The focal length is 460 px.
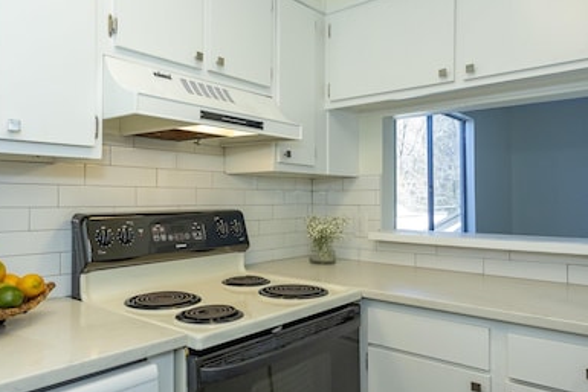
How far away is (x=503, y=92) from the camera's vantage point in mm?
2080

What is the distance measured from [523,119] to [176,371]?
512 centimetres

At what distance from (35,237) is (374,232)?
1615 mm

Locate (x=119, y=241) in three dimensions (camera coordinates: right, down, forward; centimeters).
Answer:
(-62, 16, 160)

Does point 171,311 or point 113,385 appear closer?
point 113,385

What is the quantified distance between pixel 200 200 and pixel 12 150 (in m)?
0.93

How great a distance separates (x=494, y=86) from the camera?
1984 millimetres

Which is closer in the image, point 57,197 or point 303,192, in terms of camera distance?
point 57,197

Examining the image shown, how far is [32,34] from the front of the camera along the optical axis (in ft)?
4.13

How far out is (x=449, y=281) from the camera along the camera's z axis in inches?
79.2

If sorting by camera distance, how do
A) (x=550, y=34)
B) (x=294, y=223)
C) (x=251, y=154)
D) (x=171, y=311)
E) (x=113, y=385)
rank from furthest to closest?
(x=294, y=223), (x=251, y=154), (x=550, y=34), (x=171, y=311), (x=113, y=385)

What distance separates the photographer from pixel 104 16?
4.74 feet

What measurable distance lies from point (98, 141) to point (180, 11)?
60 cm

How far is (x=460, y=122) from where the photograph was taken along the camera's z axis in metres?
4.42

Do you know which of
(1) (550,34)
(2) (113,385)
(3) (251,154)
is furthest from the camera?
(3) (251,154)

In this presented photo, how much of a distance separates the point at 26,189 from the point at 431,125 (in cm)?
316

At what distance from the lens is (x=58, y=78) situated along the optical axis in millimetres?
1317

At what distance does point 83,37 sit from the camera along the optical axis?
1.38 m

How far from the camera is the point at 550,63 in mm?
1782

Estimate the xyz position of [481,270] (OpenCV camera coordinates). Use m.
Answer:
(0.85, 0.34, 2.20)

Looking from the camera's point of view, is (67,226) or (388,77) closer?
(67,226)

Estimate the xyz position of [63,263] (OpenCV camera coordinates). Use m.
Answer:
(-0.80, 0.23, 1.55)

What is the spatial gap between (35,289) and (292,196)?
62.0 inches
